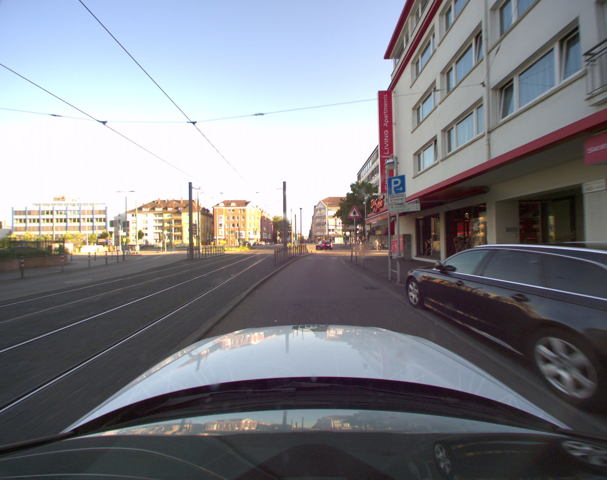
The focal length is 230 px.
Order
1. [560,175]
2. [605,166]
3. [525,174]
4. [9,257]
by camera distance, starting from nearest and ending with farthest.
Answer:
[605,166]
[560,175]
[525,174]
[9,257]

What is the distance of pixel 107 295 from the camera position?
6.50 metres

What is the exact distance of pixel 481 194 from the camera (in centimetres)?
866

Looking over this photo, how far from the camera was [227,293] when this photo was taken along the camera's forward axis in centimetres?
633

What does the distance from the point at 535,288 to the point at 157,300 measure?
7191mm

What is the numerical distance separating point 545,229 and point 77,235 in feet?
371

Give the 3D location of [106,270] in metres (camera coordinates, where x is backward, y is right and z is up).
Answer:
(-13.43, -11.91, -1.85)

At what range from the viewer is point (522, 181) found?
7.02 metres

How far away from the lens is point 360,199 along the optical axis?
128 feet

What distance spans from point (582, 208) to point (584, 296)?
5.39 metres

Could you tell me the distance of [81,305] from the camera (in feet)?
17.5

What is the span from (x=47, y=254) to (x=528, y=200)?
26061 mm

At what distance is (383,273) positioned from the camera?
9.92 m

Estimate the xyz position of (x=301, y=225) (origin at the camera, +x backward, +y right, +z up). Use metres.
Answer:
(-22.85, -0.64, 1.32)

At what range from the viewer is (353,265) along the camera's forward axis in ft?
43.6

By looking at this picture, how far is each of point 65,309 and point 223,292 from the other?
329cm

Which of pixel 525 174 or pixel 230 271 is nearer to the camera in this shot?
pixel 525 174

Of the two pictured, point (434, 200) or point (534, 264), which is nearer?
point (534, 264)

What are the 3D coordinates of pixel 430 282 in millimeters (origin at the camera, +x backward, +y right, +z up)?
(-4319, 2326, -813)

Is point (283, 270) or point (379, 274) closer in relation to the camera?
point (379, 274)

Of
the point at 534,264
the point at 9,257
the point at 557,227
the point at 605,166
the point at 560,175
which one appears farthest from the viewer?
the point at 9,257

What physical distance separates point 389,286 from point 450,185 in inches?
173

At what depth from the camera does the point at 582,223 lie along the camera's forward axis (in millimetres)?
5404
